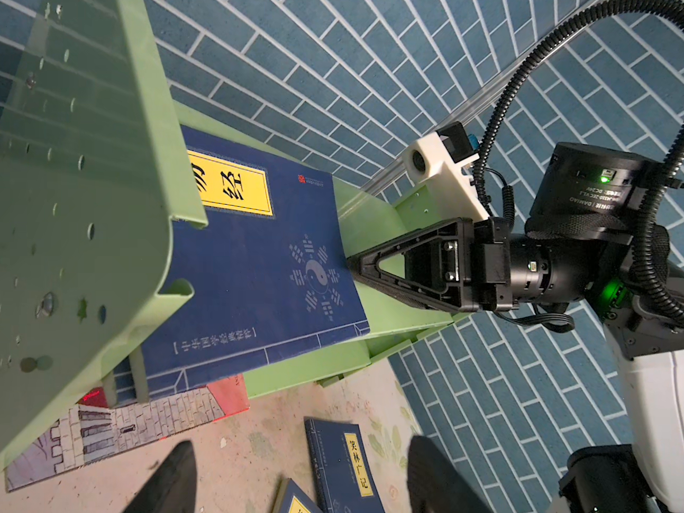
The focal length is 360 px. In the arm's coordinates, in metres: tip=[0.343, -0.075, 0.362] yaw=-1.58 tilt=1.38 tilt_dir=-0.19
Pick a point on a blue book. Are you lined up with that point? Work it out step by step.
Blue book: at (257, 274)
Where the gripper would land if lowered straight down: below the picture
Offset right in the picture ≈ 0.018 m
Offset up in the picture ≈ 0.110 m
Picture right, in the arm's axes = (cos(yaw), sin(yaw)) = (cos(-1.58), sin(-1.58)) = (-0.009, -1.000)
Picture up, in the arm's axes = (-sin(yaw), cos(yaw)) = (1.000, -0.009)
Move = offset right × picture right + offset up × picture up = 0.018 × (-0.009, -1.000) + 0.110 × (1.000, -0.009) = (0.110, -0.019) m
New position = tip + move = (0.343, -0.075) + (0.110, -0.019) = (0.453, -0.094) m
Length of the move = √(0.110² + (-0.019)²) = 0.112 m
Lined up (within 0.02 m)? 0.112 ≥ 0.02, so no
